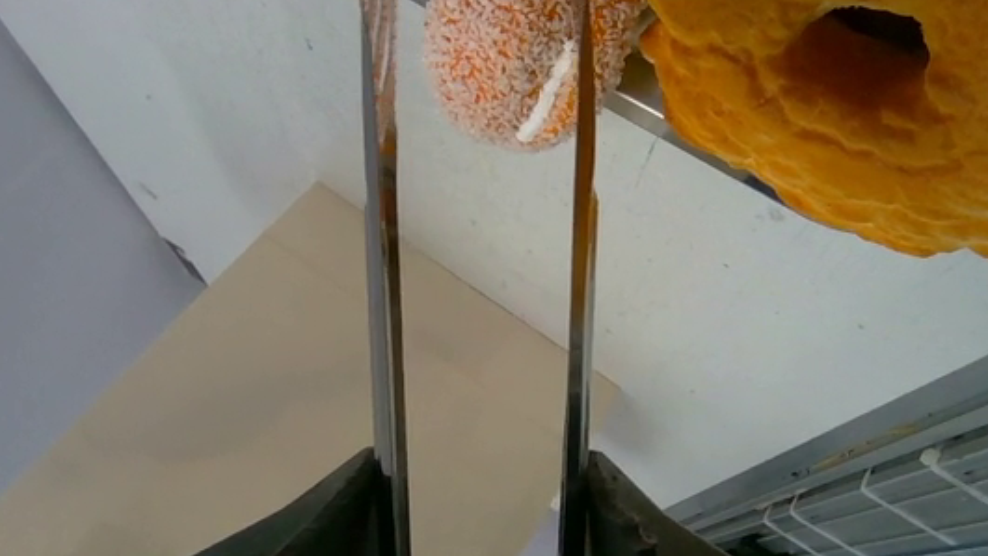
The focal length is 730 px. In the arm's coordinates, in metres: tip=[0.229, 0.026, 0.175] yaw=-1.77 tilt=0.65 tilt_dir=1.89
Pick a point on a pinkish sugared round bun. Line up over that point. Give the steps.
Pinkish sugared round bun: pixel (503, 52)
Going straight down, the gripper lands at: (752, 82)
Gap right in the image ~ -0.068 m
Gap up in the image ~ -0.016 m, after correcting for the viewing angle (in raw pixels, the point is above the landing spot)
Image right, in the arm's axes = (cos(yaw), sin(yaw)) = (cos(-1.77), sin(-1.77)) = (-0.198, -0.980)
Image up, in the arm's axes = (-sin(yaw), cos(yaw)) = (0.980, -0.198)
Move = gap right * image right + gap up * image up = -0.068 * (-0.198, -0.980) + (-0.016) * (0.980, -0.198) = (-0.002, 0.070) m
Target = tip + move = (0.229, 0.026) + (-0.002, 0.070) = (0.227, 0.096) m
Length of the move = sqrt((-0.002)**2 + 0.070**2) = 0.070 m
Lined up before moving (within 0.02 m)? 0.070 >= 0.02, so no
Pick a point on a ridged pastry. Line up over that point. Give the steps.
Ridged pastry: pixel (962, 138)
Going straight down, the gripper lands at: (752, 82)
Gap right in the image ~ 0.048 m
Gap up in the image ~ 0.018 m, after correcting for the viewing angle (in raw pixels, the point is below the landing spot)
Image right, in the arm's axes = (cos(yaw), sin(yaw)) = (cos(-1.77), sin(-1.77)) = (-0.198, -0.980)
Image up, in the arm's axes = (-sin(yaw), cos(yaw)) = (0.980, -0.198)
Move = gap right * image right + gap up * image up = 0.048 * (-0.198, -0.980) + 0.018 * (0.980, -0.198) = (0.008, -0.051) m
Target = tip + move = (0.229, 0.026) + (0.008, -0.051) = (0.237, -0.025) m
Length of the move = sqrt(0.008**2 + (-0.051)**2) = 0.052 m
Lined up before moving (within 0.02 m)? 0.052 >= 0.02, so no
